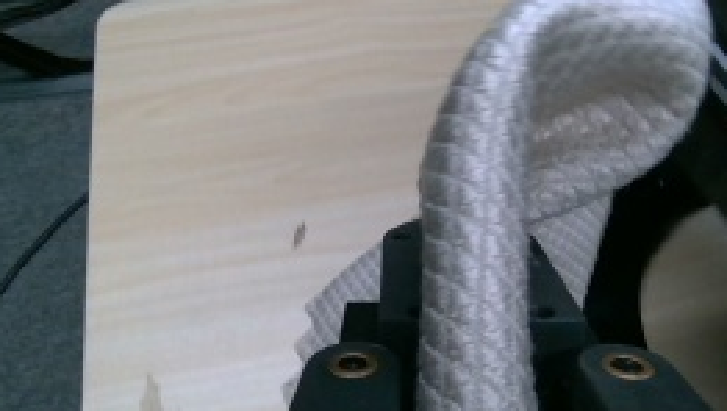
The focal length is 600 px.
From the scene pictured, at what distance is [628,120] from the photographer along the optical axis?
10.6 cm

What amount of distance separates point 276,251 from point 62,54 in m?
1.213

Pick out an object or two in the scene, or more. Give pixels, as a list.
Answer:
- white cloth (536, 187)

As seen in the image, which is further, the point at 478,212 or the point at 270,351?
the point at 270,351

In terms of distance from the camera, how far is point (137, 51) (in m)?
0.414

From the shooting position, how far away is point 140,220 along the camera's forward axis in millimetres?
336

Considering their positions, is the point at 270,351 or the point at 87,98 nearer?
the point at 270,351

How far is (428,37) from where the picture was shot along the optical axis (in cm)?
42.2

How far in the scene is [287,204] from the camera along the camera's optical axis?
342 millimetres

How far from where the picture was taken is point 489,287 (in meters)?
0.076

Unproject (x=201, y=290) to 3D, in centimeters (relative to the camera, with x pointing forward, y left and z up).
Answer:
(31.1, 8.2, -4.4)

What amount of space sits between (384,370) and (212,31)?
39.3 cm

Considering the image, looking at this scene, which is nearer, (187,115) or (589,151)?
(589,151)

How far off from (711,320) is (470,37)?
240 mm

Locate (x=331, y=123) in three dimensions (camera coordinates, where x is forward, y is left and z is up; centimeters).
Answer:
(37.6, 1.9, 5.0)

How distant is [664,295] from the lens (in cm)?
30.6

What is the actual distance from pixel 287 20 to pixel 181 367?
0.254 meters

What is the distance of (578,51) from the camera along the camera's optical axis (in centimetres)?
9.5
